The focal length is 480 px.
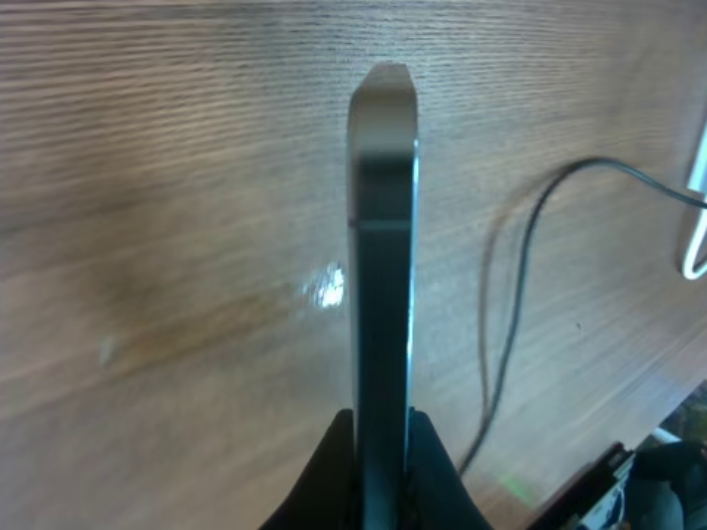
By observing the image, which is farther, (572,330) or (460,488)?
(572,330)

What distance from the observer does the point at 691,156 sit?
36.0 cm

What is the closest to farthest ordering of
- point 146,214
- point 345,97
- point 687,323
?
point 146,214 → point 345,97 → point 687,323

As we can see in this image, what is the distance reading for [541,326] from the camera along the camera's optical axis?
0.31 m

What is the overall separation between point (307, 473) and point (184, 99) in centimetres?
11.2

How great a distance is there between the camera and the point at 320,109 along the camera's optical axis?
0.536 feet

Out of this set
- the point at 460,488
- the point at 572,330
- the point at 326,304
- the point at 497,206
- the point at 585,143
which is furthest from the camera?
the point at 572,330

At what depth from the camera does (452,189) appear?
215 millimetres

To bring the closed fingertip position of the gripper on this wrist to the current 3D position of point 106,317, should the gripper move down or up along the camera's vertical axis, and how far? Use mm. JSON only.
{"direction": "up", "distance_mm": 18}

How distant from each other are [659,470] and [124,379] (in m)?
1.76

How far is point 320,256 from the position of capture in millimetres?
186

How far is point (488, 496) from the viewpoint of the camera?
1.205 feet

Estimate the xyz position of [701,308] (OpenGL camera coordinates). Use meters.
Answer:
(0.413, -0.052, -0.537)

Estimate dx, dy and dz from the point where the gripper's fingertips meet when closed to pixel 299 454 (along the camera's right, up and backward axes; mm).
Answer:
(-30, -53, -125)

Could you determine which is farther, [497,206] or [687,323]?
[687,323]

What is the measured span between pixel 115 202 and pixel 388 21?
0.11 meters

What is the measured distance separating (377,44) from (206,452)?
0.17 meters

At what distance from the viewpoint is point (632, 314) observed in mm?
407

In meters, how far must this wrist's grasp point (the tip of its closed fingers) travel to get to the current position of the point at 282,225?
0.10

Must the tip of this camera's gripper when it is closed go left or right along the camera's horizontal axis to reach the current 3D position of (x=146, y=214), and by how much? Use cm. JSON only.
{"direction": "left", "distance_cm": 6.6}

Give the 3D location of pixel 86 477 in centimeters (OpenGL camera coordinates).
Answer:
(-8.9, -7.1, -16.4)

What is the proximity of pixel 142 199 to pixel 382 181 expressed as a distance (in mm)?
105

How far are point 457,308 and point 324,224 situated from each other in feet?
0.33

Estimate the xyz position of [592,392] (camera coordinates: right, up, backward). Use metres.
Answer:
(0.219, -0.117, -0.421)

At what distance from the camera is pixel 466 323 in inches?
10.25

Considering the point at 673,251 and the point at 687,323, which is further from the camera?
the point at 687,323

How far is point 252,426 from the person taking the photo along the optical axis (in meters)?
0.20
